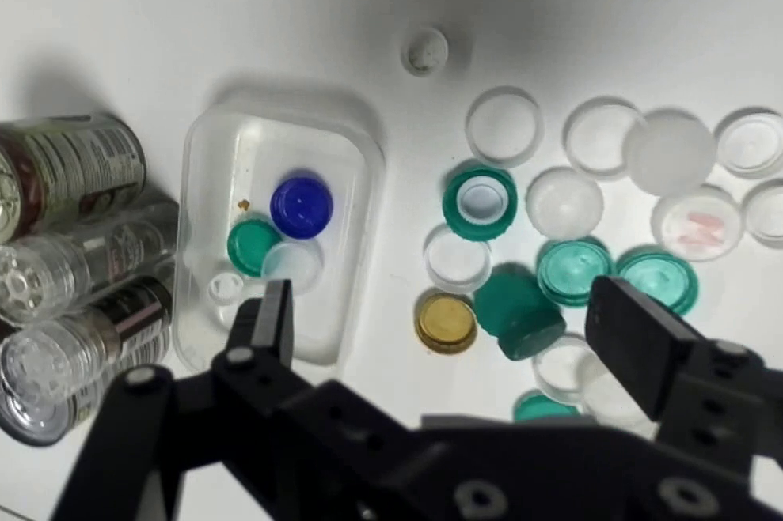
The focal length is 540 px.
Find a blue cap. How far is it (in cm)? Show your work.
Location: (302, 205)
Opposite edges: (277, 228), (326, 185)
Span in the image = √((326 − 277)² + (228 − 185)²) = 65 px
Physical span ≈ 4.3 cm
Depth = focal length × physical span ÷ span in the image = 540 × 4.3 ÷ 65 = 35.7 cm
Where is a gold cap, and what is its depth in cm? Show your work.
Location: (446, 322)
Opposite edges: (414, 315), (477, 331)
Span in the image = √((477 − 414)² + (331 − 315)²) = 65 px
Physical span ≈ 4.0 cm
Depth = focal length × physical span ÷ span in the image = 540 × 4.0 ÷ 65 = 33.2 cm
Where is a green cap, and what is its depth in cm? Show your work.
Location: (252, 246)
Opposite edges: (230, 232), (266, 254)
Span in the image = √((266 − 230)² + (254 − 232)²) = 42 px
Physical span ≈ 2.8 cm
Depth = focal length × physical span ÷ span in the image = 540 × 2.8 ÷ 42 = 36.0 cm
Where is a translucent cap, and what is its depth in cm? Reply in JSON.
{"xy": [295, 266], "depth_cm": 37.0}
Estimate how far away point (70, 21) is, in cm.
37.7
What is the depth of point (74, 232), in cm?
30.8
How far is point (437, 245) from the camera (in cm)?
33.3
